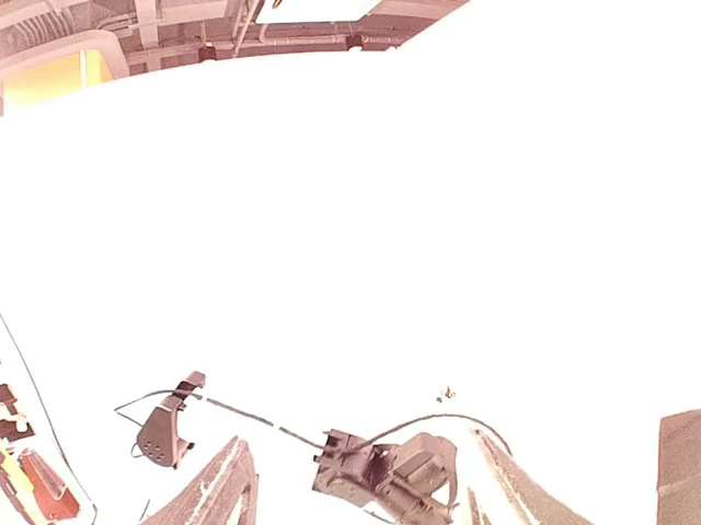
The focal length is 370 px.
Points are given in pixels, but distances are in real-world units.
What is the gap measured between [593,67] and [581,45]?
0.136 ft

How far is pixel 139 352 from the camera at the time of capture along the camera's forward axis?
0.678m

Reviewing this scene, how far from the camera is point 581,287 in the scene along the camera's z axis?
56.6 centimetres

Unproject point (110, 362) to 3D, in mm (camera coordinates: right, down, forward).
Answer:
(-509, 214, 650)

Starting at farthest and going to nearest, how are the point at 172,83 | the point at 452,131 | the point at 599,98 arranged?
1. the point at 452,131
2. the point at 172,83
3. the point at 599,98

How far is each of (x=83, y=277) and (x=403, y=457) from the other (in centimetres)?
66.8

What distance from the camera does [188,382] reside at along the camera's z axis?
1.445 feet

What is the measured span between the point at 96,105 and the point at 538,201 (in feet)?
2.865

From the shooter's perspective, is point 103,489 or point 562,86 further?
point 103,489

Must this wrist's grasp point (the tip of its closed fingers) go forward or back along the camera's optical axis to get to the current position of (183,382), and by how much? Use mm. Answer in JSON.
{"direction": "forward", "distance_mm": 350}

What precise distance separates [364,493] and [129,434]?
0.609 meters

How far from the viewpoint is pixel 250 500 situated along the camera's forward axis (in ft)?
0.282

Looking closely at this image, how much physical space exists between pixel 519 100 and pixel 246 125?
54.0 cm

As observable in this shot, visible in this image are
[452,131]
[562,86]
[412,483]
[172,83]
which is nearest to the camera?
[412,483]

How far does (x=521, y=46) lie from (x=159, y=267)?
0.806 m

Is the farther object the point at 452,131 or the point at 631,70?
the point at 452,131

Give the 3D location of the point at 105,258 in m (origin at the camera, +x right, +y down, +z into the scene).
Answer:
(-0.491, -0.004, 0.632)

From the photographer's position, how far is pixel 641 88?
0.373 m

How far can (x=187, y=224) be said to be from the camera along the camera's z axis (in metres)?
0.699

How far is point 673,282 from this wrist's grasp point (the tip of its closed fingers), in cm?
55.9

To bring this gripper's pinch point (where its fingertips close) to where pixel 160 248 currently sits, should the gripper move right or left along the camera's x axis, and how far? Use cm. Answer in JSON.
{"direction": "left", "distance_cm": 38.6}

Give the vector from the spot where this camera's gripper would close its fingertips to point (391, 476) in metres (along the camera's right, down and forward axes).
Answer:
(0.044, 0.199, 0.289)

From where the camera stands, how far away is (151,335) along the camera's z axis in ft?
2.257

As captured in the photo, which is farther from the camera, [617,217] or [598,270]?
[598,270]

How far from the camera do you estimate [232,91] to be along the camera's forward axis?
69.9 cm

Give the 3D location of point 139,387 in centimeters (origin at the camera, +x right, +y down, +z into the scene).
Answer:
(-45.9, 27.4, 68.3)

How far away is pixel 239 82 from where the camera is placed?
0.703 metres
